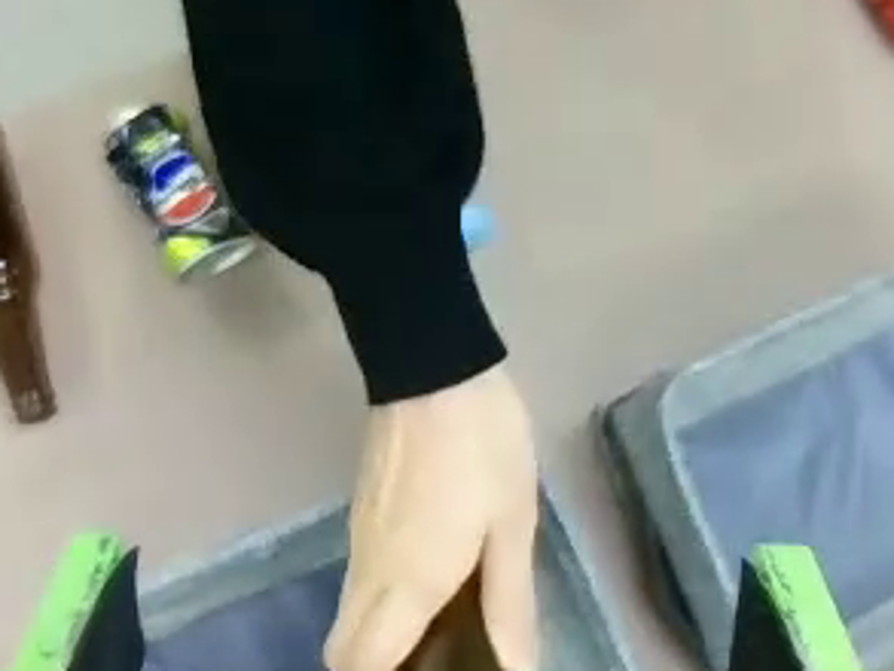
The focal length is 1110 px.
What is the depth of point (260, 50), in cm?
40.2
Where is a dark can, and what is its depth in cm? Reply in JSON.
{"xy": [151, 154], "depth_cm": 64.4}
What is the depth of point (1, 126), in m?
0.66
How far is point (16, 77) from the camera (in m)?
1.69
